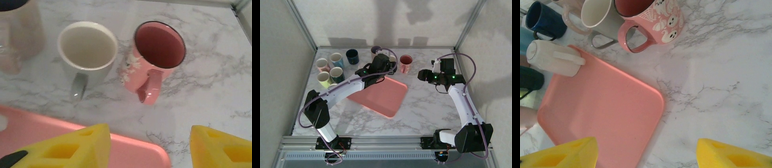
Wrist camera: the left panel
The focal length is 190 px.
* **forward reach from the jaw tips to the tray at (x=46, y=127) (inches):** 5.3
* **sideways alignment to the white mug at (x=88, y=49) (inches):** left: 4.0
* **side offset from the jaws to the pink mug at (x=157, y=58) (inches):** right: 0.4
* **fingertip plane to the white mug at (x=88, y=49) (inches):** 8.2
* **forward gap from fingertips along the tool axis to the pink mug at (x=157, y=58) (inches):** 9.5
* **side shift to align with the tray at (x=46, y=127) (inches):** left: 6.4
